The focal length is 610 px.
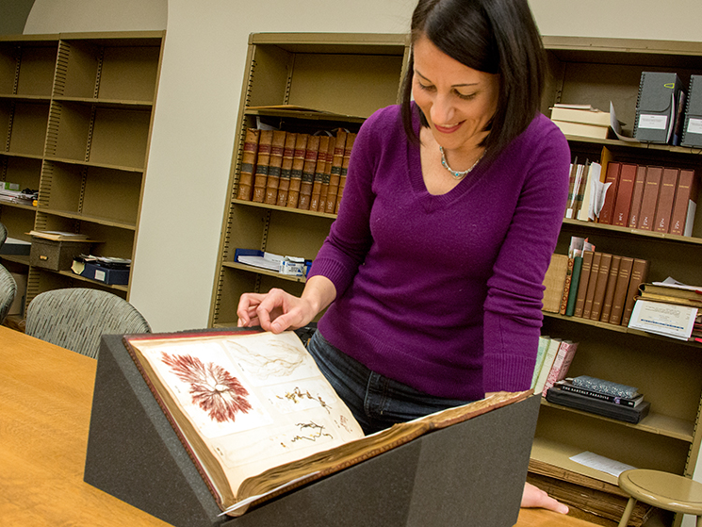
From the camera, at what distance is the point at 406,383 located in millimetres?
962

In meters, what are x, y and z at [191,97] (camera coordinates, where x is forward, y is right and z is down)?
(3.55, -0.92, -0.96)

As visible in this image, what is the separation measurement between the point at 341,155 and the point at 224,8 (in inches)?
46.6

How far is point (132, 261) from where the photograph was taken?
377 cm

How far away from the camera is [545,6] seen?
266cm

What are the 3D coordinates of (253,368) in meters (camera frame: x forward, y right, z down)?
(0.73, -0.12, 0.12)

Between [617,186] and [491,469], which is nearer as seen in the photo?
[491,469]

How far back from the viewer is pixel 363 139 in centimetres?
107

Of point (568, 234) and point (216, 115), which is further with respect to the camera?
point (216, 115)

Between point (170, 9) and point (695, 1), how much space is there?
2805mm

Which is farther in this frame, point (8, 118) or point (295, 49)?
point (8, 118)

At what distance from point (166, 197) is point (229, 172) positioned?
0.51 m

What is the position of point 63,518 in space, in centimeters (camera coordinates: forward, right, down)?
(61, -28, 25)

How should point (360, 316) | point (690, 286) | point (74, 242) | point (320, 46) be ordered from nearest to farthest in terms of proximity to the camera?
point (360, 316), point (690, 286), point (320, 46), point (74, 242)

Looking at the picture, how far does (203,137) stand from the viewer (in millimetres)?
3494

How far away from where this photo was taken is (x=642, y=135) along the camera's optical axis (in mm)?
2307

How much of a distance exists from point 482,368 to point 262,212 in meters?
2.65

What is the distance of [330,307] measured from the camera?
111cm

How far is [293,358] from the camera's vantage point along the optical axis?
0.82m

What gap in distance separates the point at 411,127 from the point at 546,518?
62 centimetres

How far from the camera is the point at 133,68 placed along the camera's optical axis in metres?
4.31

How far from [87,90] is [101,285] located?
1.40 metres

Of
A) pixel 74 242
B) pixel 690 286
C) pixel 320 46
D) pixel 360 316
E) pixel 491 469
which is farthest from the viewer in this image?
pixel 74 242
